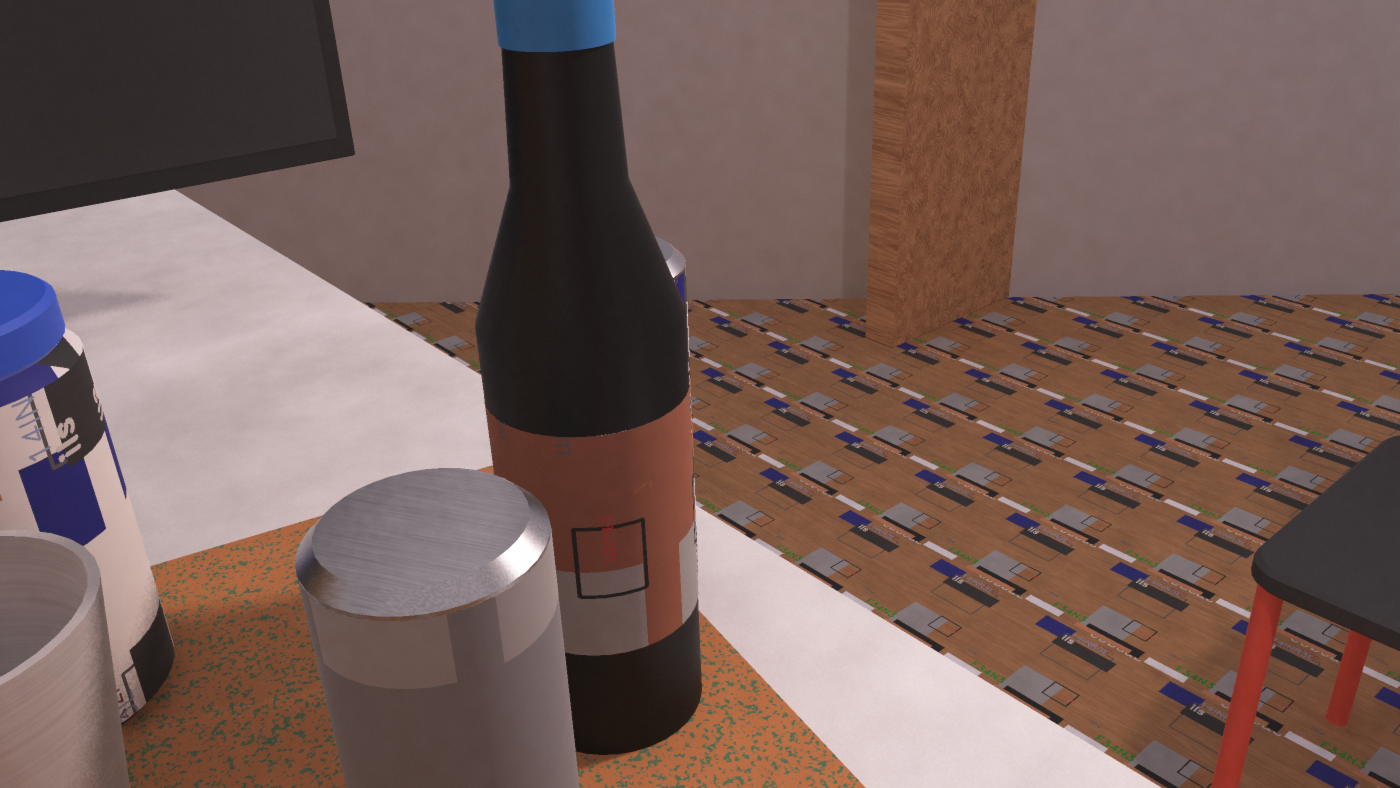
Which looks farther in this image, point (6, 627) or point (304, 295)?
point (304, 295)

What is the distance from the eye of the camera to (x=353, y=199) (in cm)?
306.0

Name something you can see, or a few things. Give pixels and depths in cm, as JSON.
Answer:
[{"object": "bottle", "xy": [593, 380], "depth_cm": 30.7}]

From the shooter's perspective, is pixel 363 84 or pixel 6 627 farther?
pixel 363 84

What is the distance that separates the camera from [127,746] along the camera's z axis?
0.38 metres

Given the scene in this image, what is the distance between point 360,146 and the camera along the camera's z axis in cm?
299.2

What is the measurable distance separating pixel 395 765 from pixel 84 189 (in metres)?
0.47

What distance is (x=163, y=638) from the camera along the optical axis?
1.303 feet

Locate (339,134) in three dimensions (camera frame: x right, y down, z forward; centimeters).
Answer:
(-20.5, -14.7, 66.0)

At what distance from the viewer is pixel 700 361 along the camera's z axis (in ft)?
9.15

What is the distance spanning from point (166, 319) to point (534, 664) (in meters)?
0.55

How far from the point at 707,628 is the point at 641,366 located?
0.475 ft

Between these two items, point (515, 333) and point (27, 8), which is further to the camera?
point (27, 8)

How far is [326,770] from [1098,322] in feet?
9.19

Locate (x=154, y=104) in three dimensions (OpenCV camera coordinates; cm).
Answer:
(-28.1, -14.9, 59.9)

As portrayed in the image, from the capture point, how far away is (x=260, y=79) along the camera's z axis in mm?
624

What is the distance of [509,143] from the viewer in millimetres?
301

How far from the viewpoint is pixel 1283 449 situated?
2334 millimetres
